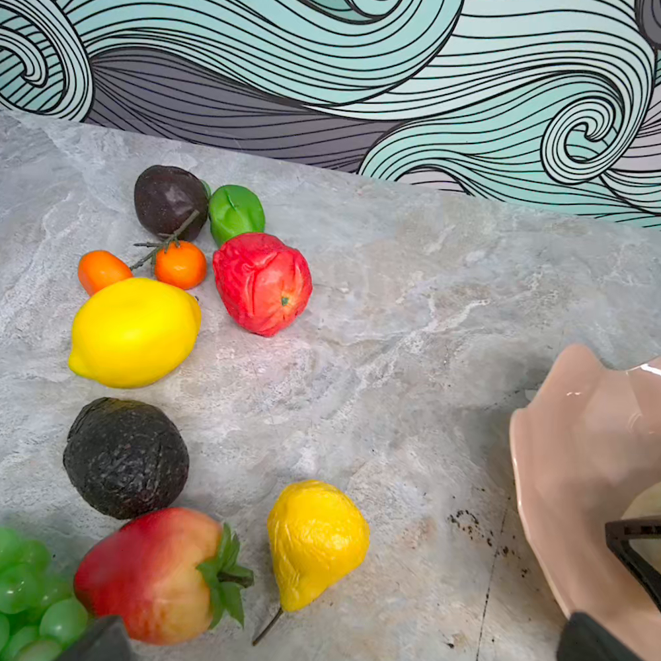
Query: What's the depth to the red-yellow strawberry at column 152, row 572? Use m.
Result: about 0.198 metres
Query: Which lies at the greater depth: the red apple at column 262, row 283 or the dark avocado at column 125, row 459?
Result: the red apple
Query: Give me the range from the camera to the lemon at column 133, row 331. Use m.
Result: about 0.276 metres
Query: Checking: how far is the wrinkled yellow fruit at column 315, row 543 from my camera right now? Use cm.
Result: about 22.3 centimetres
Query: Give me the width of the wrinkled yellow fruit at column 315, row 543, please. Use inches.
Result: about 2.1 inches
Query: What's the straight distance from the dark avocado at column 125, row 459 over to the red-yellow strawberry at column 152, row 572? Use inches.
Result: about 2.2 inches
